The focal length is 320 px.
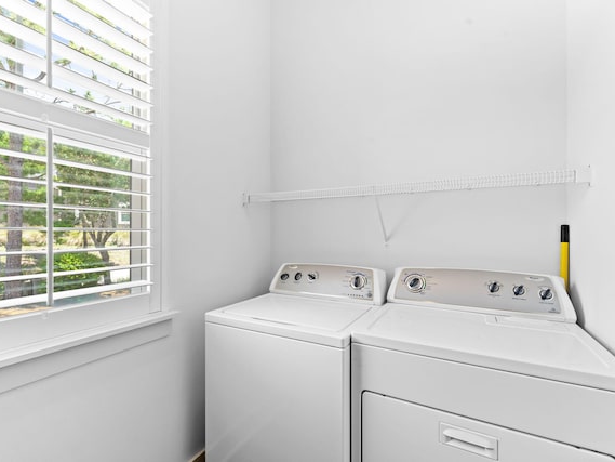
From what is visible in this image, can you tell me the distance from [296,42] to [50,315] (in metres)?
1.96

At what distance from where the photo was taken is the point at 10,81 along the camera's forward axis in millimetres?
898

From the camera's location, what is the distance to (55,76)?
1018 millimetres

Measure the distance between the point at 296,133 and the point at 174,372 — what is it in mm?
1500

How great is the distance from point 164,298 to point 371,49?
1710mm

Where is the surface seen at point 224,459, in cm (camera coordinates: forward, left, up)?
(137, 36, -98)

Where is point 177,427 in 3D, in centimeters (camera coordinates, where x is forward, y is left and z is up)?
(145, 59, -89)

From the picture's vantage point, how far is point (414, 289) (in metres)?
1.54

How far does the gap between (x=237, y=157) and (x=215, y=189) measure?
270 mm

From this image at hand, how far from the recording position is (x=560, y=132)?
4.65ft

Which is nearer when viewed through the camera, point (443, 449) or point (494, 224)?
point (443, 449)

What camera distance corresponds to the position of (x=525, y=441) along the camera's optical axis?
885 millimetres

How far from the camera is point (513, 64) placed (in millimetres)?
1497

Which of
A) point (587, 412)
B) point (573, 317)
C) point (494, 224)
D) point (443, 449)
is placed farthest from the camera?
point (494, 224)

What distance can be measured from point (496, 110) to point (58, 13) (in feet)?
5.83

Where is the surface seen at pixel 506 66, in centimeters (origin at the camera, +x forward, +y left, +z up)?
(151, -93, 77)

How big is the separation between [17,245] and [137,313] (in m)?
0.47

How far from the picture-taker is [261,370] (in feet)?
4.14

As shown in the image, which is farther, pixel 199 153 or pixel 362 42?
pixel 362 42

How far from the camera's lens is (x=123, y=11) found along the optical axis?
1.25m

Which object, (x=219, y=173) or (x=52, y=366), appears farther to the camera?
(x=219, y=173)

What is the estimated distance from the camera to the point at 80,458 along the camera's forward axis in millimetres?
1097

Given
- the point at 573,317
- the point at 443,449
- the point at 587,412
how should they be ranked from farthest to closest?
the point at 573,317
the point at 443,449
the point at 587,412
